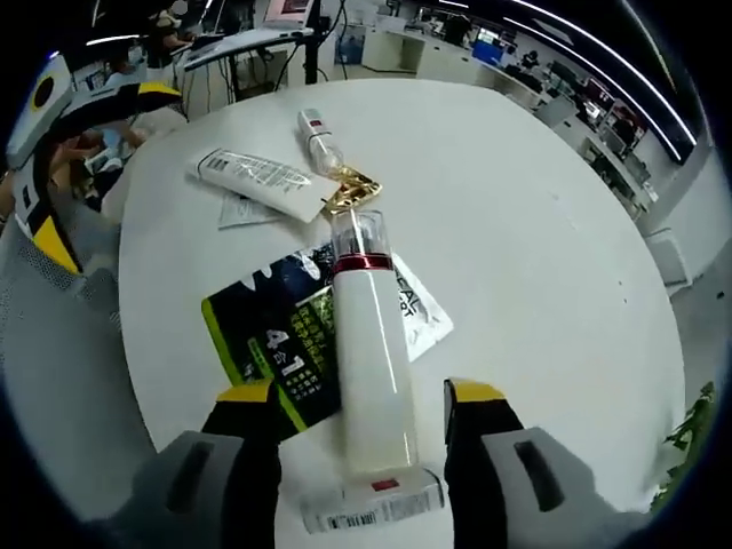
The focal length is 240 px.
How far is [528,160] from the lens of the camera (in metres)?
0.346

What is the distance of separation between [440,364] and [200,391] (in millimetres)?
177

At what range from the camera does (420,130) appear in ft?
1.046

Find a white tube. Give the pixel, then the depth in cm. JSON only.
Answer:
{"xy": [261, 183], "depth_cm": 19.4}

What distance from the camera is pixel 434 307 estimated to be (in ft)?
0.596

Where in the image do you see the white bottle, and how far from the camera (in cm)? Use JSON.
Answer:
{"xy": [370, 364], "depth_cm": 12.0}

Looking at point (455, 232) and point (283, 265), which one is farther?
point (455, 232)

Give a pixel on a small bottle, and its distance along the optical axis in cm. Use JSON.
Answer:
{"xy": [311, 129], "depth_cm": 24.0}

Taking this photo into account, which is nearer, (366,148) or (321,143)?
(321,143)

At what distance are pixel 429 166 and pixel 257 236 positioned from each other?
0.215m

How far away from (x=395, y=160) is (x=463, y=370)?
0.781 feet

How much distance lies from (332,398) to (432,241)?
0.512ft

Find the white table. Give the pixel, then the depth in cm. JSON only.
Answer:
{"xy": [538, 229], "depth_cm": 24.8}

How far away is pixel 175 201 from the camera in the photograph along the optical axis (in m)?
0.207

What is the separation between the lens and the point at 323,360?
0.150m

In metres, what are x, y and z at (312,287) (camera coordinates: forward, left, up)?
(0.174, 0.036, -0.009)

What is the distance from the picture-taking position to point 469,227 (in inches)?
9.02

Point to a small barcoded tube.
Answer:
(373,504)

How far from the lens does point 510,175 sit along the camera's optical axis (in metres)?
0.299

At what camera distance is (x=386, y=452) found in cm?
9.9

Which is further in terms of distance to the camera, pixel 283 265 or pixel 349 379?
pixel 283 265

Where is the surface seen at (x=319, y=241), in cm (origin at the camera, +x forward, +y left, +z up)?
(19.5, 3.5, 2.7)

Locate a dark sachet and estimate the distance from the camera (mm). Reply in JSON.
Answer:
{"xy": [280, 343], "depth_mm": 152}
